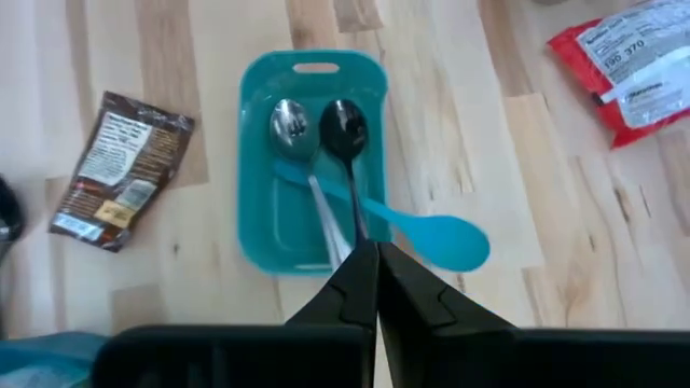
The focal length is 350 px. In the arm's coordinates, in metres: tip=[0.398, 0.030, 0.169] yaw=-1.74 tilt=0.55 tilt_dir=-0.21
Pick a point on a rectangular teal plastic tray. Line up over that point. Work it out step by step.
Rectangular teal plastic tray: pixel (259, 233)
Going straight down, the gripper lands at: (352, 259)
Error right in the picture ≈ -0.069 m
Error up in the picture ≈ 0.019 m
Picture right, in the arm's axes = (cos(yaw), sin(yaw)) = (cos(-1.74), sin(-1.74)) = (-0.168, -0.986)
Picture up, in the arm's axes = (-sin(yaw), cos(yaw)) = (0.986, -0.168)
Move = error right × picture right + error up × picture up = -0.069 × (-0.168, -0.986) + 0.019 × (0.986, -0.168) = (0.030, 0.065) m
Goal = tip + move = (0.398, 0.030) + (0.030, 0.065) = (0.428, 0.095) m
Distance to move = √(0.030² + 0.065²) = 0.072 m
Lined up before moving (within 0.02 m)? 0.072 ≥ 0.02, so no
